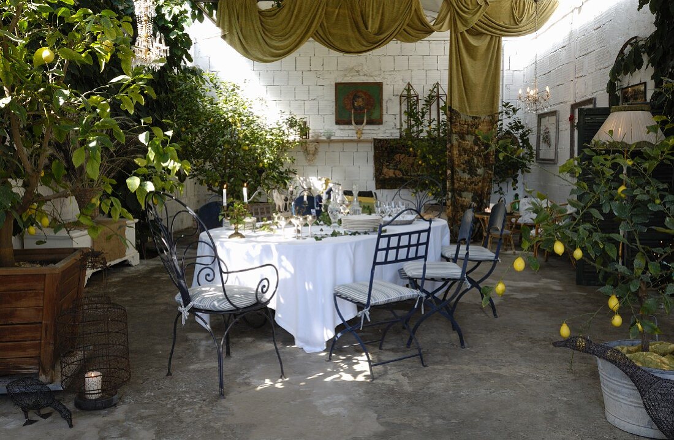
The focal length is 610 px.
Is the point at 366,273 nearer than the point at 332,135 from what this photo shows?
Yes

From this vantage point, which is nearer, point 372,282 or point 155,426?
point 155,426

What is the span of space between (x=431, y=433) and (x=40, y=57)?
2514 millimetres

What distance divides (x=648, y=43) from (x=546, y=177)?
3924 millimetres

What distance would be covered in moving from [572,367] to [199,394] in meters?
2.32

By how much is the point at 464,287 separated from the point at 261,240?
8.33ft

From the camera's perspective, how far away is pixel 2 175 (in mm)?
3203

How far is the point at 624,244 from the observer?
5.70 meters

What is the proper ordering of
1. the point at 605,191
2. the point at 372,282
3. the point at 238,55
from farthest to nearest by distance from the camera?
the point at 238,55 → the point at 372,282 → the point at 605,191

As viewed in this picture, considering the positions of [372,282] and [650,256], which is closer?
[372,282]

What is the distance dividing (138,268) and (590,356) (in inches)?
215

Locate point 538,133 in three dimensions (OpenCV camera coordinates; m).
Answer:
(3.22, -1.39, 9.80)

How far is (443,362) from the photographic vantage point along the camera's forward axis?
4027mm

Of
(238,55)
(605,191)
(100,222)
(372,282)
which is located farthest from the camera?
(238,55)

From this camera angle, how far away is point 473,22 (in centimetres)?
755

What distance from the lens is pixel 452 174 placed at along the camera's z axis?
8.99 m

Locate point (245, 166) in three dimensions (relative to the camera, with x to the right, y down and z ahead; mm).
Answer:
(-1227, -710, 8195)

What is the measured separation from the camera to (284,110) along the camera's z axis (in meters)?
10.9

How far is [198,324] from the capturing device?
4973 millimetres

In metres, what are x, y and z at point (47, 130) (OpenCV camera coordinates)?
(-1.51, -0.47, 3.19)

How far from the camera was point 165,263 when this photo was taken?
3828mm

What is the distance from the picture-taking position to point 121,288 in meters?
6.46

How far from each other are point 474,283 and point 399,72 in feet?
22.2
